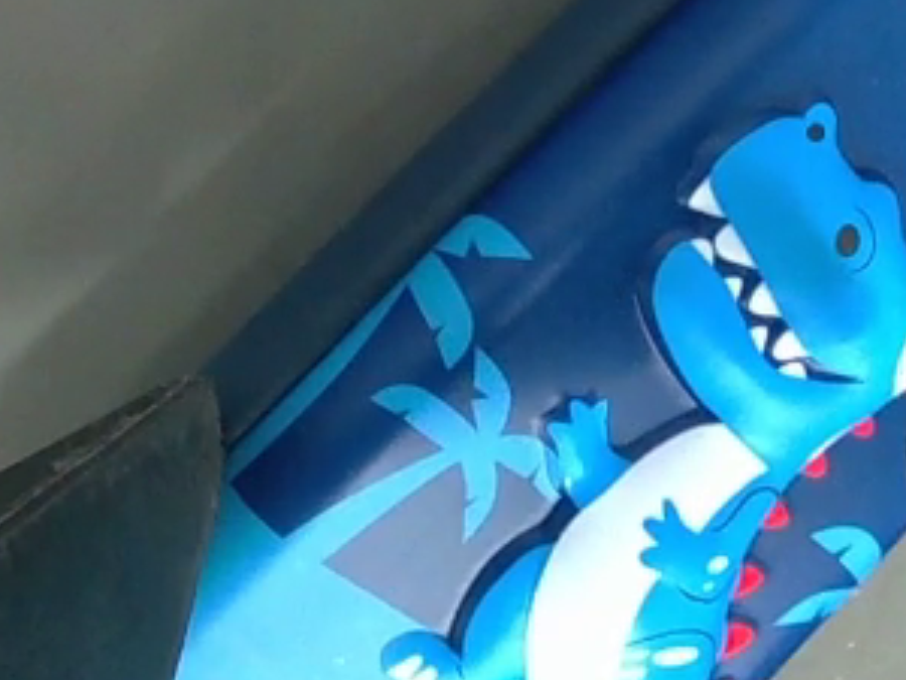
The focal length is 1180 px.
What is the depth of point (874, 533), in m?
0.177
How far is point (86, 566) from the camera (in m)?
0.108
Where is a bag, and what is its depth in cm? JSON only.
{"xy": [880, 119], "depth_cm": 15.9}
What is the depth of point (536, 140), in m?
0.152
